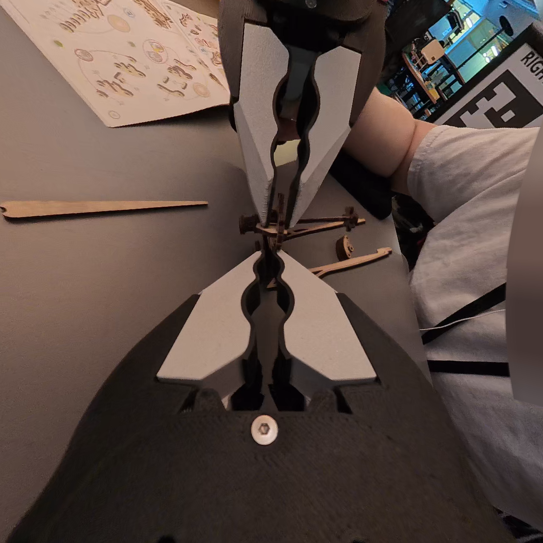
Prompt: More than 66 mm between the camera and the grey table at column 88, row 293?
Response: yes

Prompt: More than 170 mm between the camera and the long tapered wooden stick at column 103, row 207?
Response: no

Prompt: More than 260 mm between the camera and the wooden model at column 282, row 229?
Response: no

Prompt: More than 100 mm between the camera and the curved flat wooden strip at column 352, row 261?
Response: yes

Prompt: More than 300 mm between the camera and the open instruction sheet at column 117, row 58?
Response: no

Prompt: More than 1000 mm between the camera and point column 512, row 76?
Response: no

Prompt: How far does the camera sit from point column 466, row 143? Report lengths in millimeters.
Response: Estimated at 301 mm.

